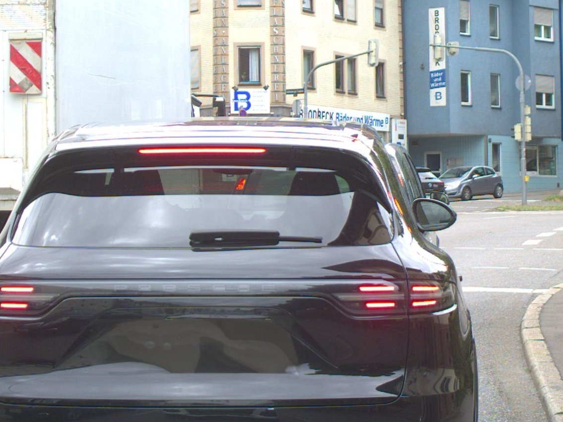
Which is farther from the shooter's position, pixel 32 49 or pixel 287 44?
pixel 287 44

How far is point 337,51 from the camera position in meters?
72.0

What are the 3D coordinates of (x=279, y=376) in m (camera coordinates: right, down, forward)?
(-0.01, 0.54, 5.58)

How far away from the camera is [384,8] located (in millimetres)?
75996

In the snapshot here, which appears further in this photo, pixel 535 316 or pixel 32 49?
pixel 535 316

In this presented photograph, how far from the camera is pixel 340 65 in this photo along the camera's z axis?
237 ft

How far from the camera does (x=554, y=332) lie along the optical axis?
43.8ft

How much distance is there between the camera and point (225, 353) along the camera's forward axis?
18.2 feet

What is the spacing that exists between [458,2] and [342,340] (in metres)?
73.4

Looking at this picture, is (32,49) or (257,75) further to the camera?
(257,75)

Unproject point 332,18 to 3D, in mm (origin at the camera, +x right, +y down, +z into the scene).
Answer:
(2160, -8138, 71761)

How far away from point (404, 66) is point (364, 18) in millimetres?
4422

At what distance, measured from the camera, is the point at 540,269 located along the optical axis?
2198cm

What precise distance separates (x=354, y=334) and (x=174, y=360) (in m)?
0.59

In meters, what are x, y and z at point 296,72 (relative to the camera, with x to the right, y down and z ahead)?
(0.59, -5.63, 68.99)

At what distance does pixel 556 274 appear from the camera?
833 inches

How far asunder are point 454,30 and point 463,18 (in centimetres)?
69

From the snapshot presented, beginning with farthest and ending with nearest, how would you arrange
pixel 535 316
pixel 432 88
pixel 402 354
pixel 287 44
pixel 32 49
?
pixel 432 88 > pixel 287 44 > pixel 535 316 > pixel 32 49 > pixel 402 354

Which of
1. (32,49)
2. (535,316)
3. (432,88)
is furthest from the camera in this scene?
(432,88)

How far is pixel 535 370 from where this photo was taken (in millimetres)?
11543

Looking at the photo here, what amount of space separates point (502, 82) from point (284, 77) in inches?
600

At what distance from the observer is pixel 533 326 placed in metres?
14.2

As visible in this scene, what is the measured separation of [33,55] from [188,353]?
790cm
